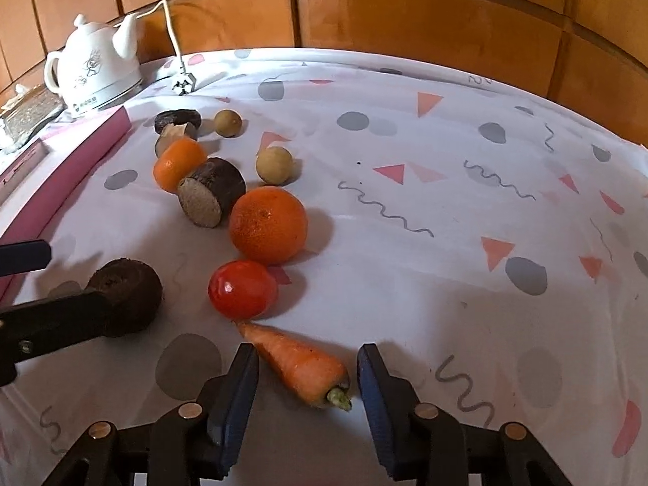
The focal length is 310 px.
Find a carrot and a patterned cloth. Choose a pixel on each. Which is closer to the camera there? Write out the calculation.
Carrot: at (312, 373), depth ~ 10.4 cm
Patterned cloth: at (519, 259), depth ~ 15.5 cm
Depths: 10.4 < 15.5
Closer to the camera: carrot
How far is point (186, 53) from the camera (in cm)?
43.3
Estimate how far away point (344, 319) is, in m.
0.138
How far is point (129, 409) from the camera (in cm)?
10.9
